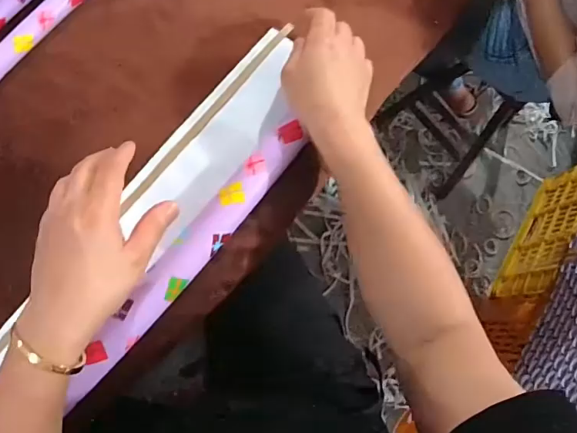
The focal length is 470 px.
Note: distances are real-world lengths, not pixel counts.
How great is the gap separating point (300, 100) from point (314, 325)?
0.925 ft

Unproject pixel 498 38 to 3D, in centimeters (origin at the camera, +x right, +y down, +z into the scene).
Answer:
(39.2, -29.4, 74.7)

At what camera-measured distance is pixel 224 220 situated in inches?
15.58

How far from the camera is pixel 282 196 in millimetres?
436

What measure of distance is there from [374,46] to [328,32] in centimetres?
12.9

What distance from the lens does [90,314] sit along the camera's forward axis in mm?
272

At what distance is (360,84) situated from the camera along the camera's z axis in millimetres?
407

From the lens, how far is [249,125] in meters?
0.437

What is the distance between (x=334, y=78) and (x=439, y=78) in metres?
0.874

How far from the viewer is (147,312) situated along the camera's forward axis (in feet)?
1.220

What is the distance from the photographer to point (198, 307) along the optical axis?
41.1 centimetres

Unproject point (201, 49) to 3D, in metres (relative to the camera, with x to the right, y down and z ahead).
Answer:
(-0.086, -0.169, 0.451)

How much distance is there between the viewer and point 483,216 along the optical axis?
4.361 feet

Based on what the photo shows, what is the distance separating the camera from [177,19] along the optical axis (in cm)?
45.6

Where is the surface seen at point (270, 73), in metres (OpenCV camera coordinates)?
(-0.016, -0.139, 0.447)
